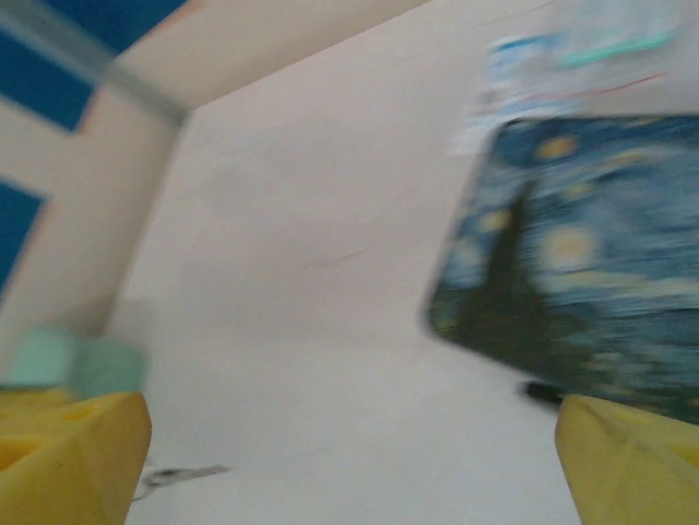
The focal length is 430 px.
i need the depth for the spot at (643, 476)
Measured from the camera, the spot at (643, 476) is 2.7 inches away.

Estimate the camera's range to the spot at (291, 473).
In this image, the depth of the spot at (291, 473) is roughly 13.3 inches.

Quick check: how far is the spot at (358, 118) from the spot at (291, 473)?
The direct distance between the spot at (358, 118) and the spot at (291, 473) works out to 13.3 inches.

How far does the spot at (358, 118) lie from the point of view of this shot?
Along the camera's viewing axis, the spot at (358, 118) is 17.4 inches out.

